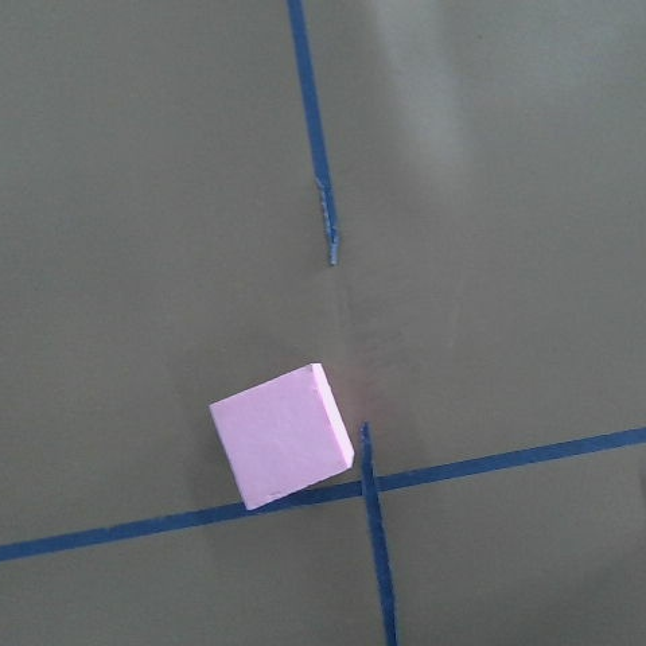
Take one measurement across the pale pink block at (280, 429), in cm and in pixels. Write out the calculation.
Actual span: about 6.1 cm
Edges: (262, 383), (304, 487)
Apparent span = sqrt((304 - 262)^2 + (487 - 383)^2) = 112 px
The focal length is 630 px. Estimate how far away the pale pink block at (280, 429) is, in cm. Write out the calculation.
Distance from the camera = focal length * actual span / apparent span = 630 * 6.1 / 112 = 34.3 cm
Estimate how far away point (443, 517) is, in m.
0.403
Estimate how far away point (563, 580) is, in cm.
40.3
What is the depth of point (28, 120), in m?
0.411
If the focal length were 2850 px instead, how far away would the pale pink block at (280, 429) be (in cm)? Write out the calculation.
Distance from the camera = focal length * actual span / apparent span = 2850 * 6.1 / 112 = 155.2 cm
